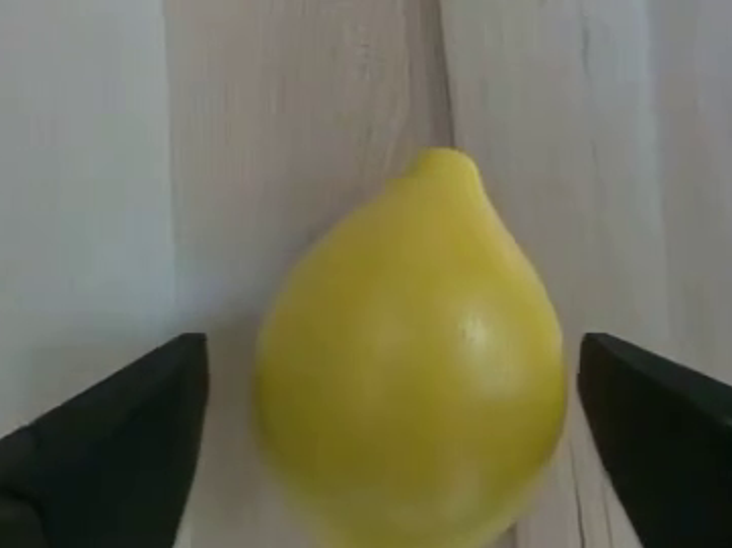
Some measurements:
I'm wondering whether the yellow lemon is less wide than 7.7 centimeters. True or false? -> True
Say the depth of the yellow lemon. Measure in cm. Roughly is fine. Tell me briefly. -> 8 centimeters, roughly.
